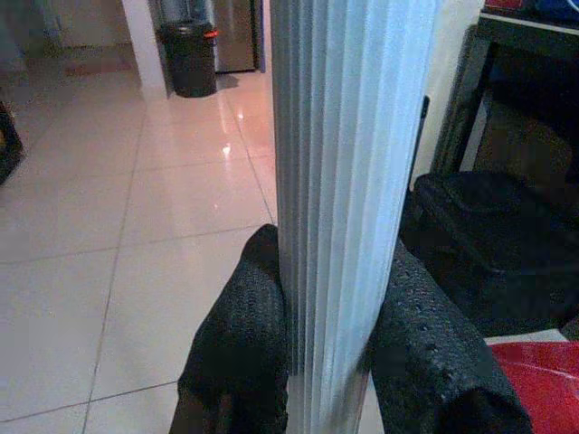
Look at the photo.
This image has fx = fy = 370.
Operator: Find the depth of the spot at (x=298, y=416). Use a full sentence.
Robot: Looking through the camera, the spot at (x=298, y=416) is about 8.8 cm away.
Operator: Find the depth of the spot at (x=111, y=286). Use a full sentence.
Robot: Looking through the camera, the spot at (x=111, y=286) is about 107.6 cm away.
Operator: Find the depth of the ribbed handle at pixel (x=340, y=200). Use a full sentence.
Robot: Looking through the camera, the ribbed handle at pixel (x=340, y=200) is about 5.9 cm away.
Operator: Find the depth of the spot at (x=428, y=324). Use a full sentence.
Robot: Looking through the camera, the spot at (x=428, y=324) is about 6.4 cm away.
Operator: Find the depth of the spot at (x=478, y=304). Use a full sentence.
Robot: Looking through the camera, the spot at (x=478, y=304) is about 87.4 cm away.
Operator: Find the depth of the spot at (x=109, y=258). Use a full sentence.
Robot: Looking through the camera, the spot at (x=109, y=258) is about 117.3 cm away.
